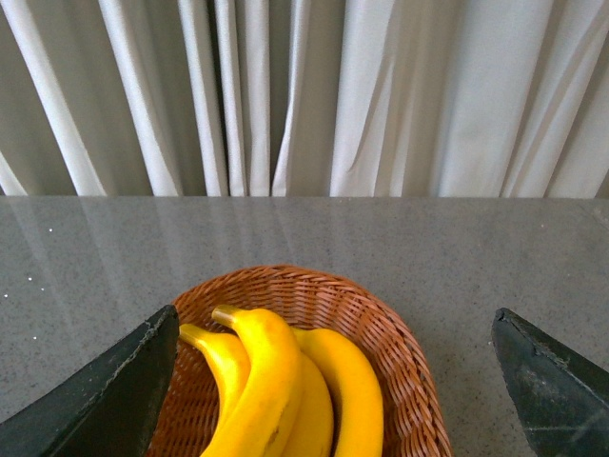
What's the approach distance from the fingertips to the banana basket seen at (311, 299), in millimetres? Roughly is fine.
221 millimeters
Sideways, where's the banana basket compared to the fingertips, in millimetres? Roughly is fine.
left 2 millimeters
